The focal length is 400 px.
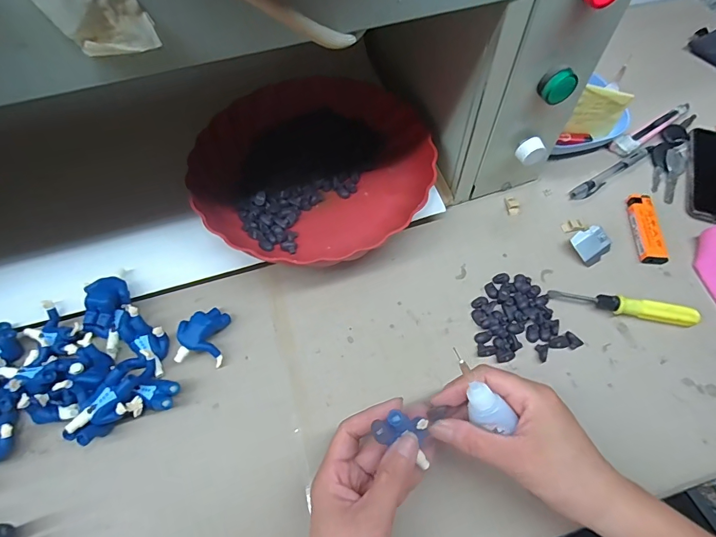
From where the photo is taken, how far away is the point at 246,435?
1.136 ft

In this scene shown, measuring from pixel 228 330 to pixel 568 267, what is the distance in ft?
1.133

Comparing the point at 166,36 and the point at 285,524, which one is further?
the point at 285,524

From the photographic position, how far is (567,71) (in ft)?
1.077

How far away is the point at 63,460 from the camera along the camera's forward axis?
33.8 centimetres

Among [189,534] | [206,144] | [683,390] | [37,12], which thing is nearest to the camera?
[37,12]

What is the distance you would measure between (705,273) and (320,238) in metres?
0.388

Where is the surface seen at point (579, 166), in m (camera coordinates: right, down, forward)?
(0.263, -0.121, 0.481)

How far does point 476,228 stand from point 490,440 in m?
0.231

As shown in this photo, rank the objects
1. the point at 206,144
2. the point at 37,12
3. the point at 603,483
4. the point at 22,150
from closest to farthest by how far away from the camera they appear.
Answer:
the point at 37,12, the point at 603,483, the point at 206,144, the point at 22,150

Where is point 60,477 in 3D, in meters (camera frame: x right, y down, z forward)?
(-0.245, 0.172, 0.333)

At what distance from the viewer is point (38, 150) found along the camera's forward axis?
530mm

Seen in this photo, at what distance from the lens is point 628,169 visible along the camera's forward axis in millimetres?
472

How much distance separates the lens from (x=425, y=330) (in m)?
0.385

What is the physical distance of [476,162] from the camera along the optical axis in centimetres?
40.5

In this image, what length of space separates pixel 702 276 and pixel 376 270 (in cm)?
32.6

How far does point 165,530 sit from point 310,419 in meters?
0.133

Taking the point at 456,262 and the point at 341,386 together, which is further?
the point at 456,262

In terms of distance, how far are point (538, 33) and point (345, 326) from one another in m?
0.286

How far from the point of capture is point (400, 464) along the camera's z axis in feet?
0.883

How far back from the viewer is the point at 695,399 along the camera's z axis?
35.0 centimetres

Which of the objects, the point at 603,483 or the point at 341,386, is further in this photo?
the point at 341,386

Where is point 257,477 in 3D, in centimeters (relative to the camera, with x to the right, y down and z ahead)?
(-8.2, 17.0, 32.9)
